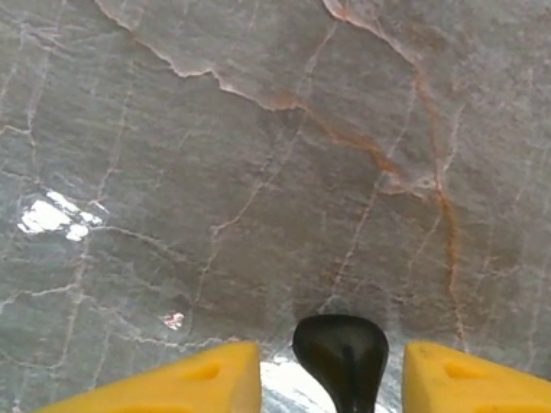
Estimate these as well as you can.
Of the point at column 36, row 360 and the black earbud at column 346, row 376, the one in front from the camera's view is the black earbud at column 346, row 376.
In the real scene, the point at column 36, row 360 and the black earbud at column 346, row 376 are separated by 6 centimeters, point to point.
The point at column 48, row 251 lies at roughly 11 centimeters from the camera.
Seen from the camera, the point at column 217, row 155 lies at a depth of 10 centimeters.
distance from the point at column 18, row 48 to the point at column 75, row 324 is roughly 5 centimeters
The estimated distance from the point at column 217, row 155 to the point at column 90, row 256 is 3 centimeters.
